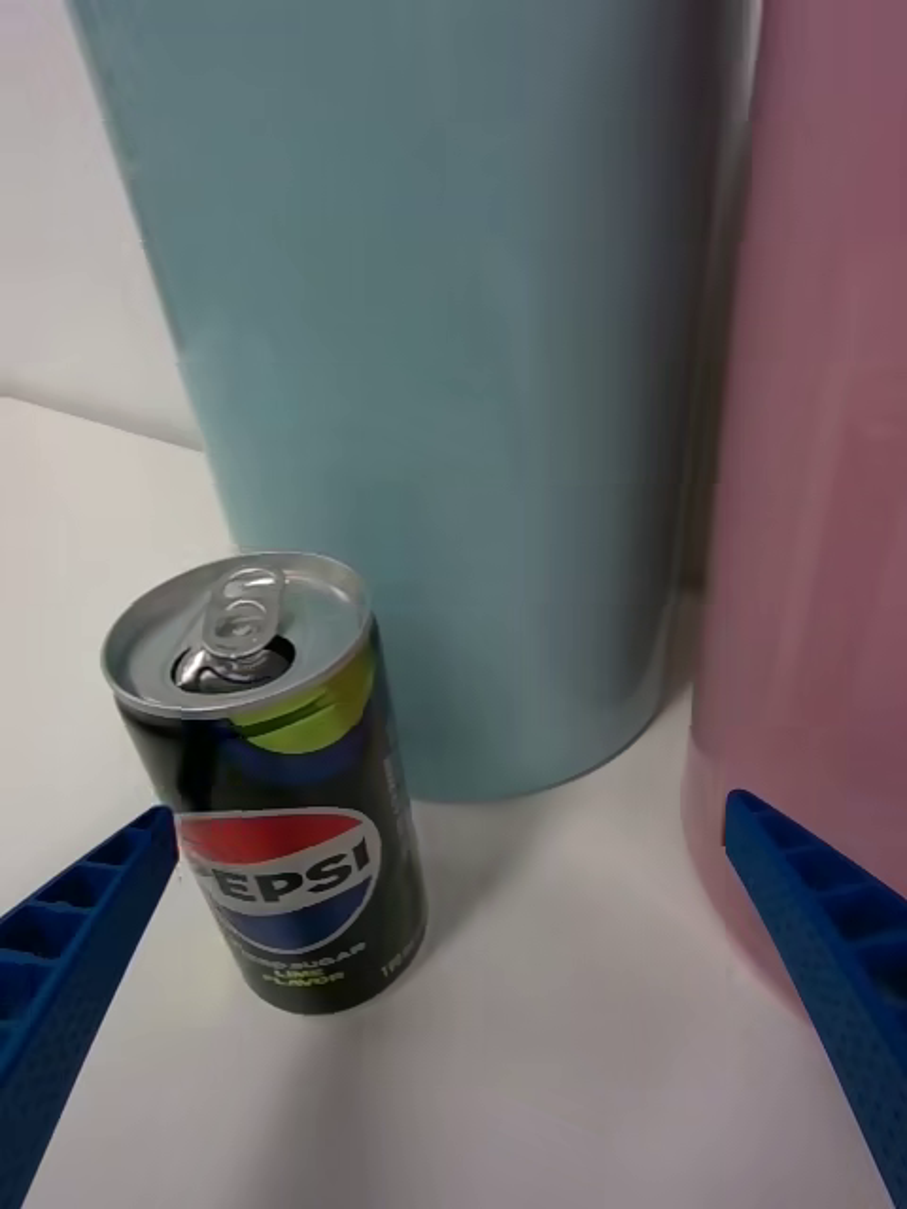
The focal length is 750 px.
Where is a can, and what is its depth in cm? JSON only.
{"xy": [274, 813], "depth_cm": 13.9}
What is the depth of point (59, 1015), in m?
0.09
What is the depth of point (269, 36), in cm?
12.4
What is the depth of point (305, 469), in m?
0.18
